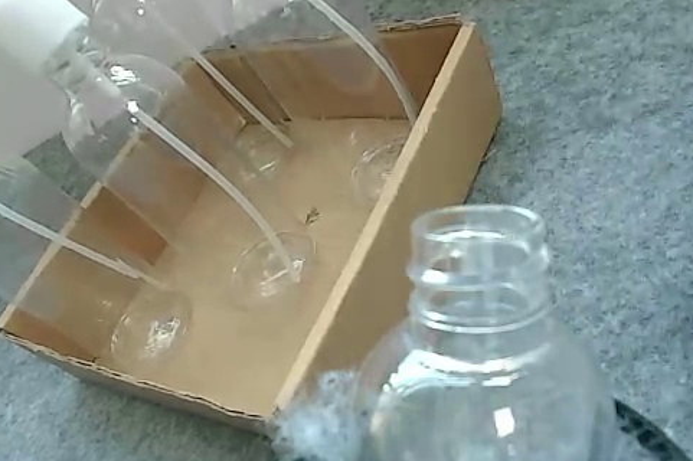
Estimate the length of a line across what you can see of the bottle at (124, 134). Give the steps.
Actual span: about 4.0 cm
Edges: (92, 173), (176, 74)
Span in pixels = sqrt((176 - 92)^2 + (173 - 74)^2) = 130 px
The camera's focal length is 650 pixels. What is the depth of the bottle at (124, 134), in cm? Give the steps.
Distance from the camera = focal length * actual span / span in pixels = 650 * 4.0 / 130 = 20.0 cm
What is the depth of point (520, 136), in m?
0.245
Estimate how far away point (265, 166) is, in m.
0.299
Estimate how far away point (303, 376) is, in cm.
17.3
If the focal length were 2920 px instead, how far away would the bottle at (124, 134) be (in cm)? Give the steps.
Distance from the camera = focal length * actual span / span in pixels = 2920 * 4.0 / 130 = 89.8 cm
